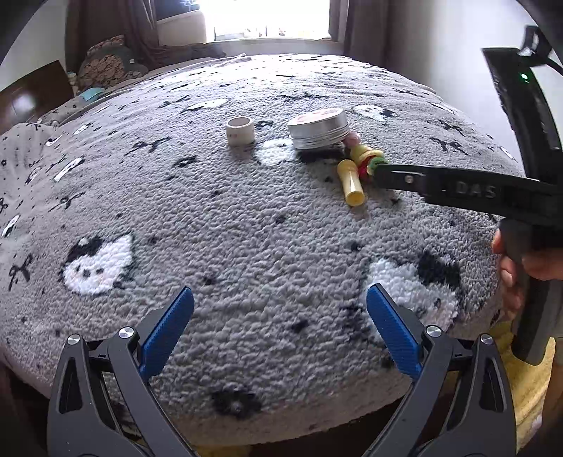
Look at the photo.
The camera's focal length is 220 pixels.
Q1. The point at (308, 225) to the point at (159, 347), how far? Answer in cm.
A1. Looks like 12 cm.

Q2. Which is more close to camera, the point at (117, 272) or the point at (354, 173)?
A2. It's the point at (117, 272).

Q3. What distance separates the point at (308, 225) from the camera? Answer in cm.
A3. Somewhere near 16 cm.

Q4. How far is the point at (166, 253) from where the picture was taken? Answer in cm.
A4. It's 14 cm away.

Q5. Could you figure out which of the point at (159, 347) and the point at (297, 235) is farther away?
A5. The point at (297, 235) is more distant.

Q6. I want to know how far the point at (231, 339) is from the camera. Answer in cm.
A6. Estimated at 11 cm.

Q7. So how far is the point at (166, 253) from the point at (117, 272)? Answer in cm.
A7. They're about 5 cm apart.

